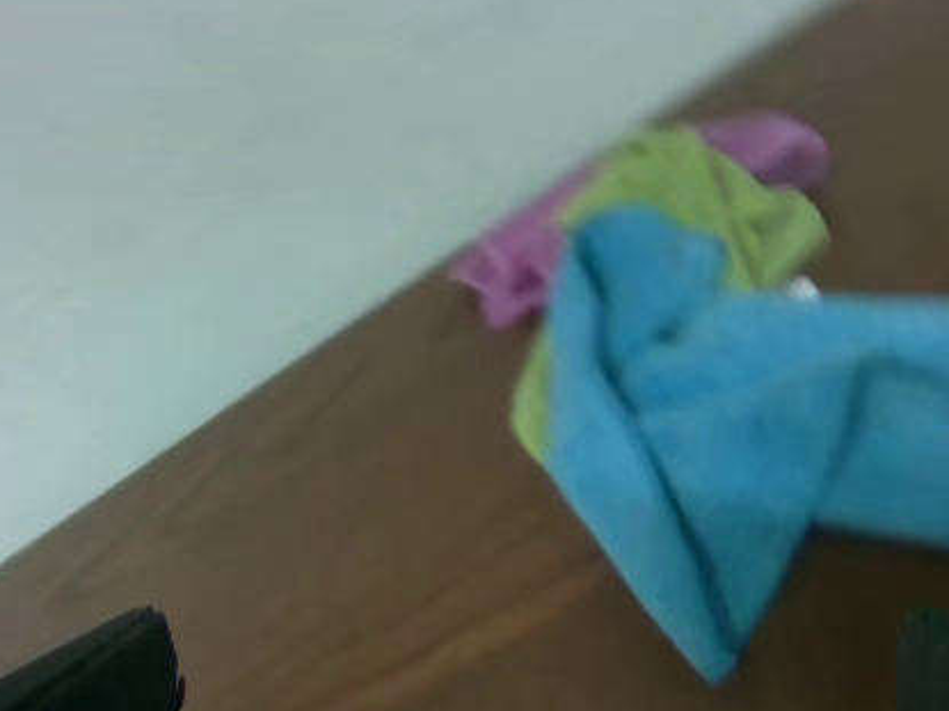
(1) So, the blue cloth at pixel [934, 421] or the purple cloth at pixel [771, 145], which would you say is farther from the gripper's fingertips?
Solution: the purple cloth
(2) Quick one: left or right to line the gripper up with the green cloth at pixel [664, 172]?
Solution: right
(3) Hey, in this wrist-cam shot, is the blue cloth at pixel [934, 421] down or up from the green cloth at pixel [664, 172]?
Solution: down
